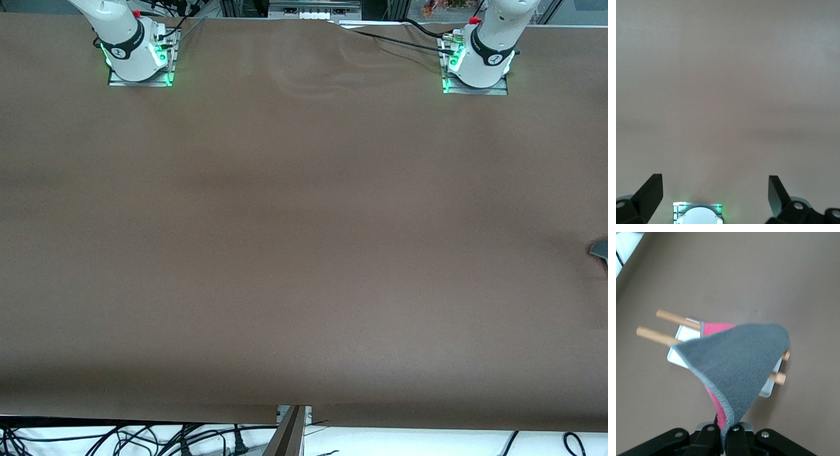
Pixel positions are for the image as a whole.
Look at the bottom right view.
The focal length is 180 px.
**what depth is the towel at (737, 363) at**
17.1 cm

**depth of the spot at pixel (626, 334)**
44.4 cm

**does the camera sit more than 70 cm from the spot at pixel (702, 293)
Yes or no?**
No

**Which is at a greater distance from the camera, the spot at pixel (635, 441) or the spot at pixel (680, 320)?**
The spot at pixel (635, 441)

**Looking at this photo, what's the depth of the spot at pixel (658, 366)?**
41.8 cm

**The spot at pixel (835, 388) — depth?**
35.2 cm

